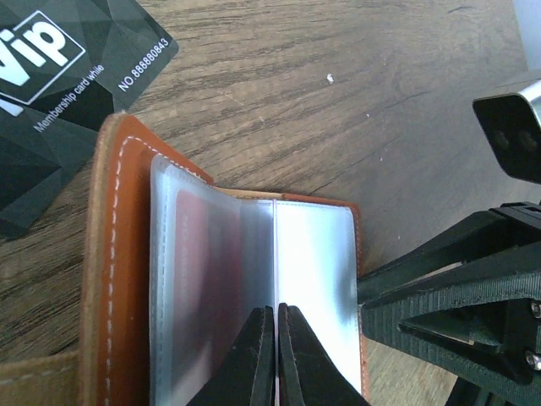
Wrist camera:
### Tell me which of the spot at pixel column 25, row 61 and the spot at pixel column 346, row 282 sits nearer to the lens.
The spot at pixel column 25, row 61 is in front.

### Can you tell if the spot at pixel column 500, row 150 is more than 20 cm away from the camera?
No.

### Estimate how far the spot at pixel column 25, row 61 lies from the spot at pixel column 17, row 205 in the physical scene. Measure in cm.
Best guess: 4.1 cm.

